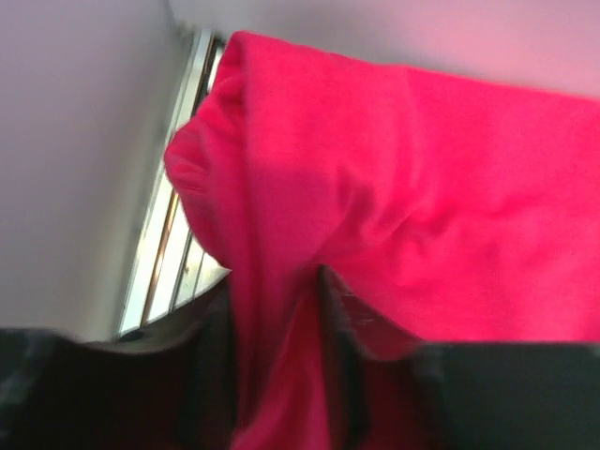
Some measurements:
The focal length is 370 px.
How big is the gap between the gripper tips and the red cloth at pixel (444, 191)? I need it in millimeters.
82

